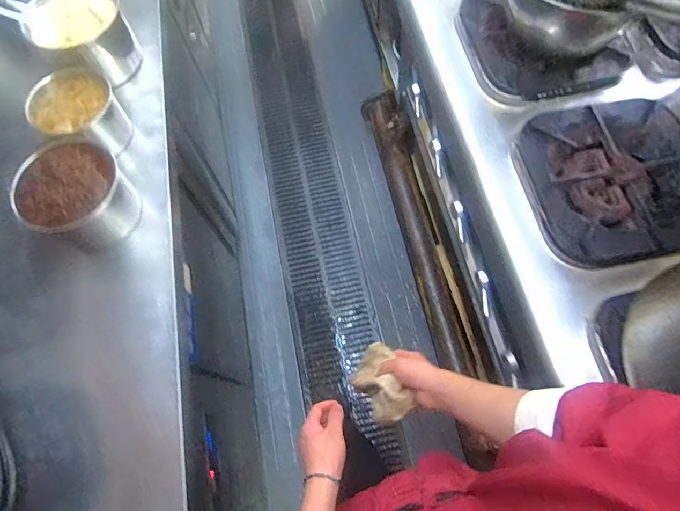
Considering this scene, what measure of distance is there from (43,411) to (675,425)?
84.9 centimetres

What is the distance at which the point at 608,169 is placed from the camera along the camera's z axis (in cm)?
75.9

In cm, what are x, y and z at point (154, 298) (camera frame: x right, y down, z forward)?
(-32.7, 7.5, 73.2)

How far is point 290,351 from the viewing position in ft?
4.873

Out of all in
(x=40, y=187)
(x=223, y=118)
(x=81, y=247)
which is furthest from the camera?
(x=223, y=118)

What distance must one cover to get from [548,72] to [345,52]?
1.311 metres

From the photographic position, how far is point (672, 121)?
2.496 ft

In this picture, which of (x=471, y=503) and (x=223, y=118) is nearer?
(x=471, y=503)

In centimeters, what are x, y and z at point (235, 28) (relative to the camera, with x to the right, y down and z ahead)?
(-49.5, -107.6, 197.8)

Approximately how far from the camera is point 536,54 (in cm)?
81.8

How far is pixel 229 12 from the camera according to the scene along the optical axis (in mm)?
2028

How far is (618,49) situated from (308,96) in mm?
1297

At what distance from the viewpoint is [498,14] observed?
856mm

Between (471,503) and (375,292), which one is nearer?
(471,503)

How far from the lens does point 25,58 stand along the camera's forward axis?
40.17 inches

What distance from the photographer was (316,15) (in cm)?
202.7

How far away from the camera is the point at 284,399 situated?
4.662 ft

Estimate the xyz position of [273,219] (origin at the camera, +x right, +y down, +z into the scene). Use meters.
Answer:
(-0.268, -0.145, 1.671)

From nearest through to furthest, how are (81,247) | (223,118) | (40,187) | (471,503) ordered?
(471,503) → (40,187) → (81,247) → (223,118)

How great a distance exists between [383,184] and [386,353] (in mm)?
1091

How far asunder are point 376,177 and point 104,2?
1.084 meters

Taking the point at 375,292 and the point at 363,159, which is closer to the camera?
the point at 375,292

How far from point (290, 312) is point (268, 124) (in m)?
0.833
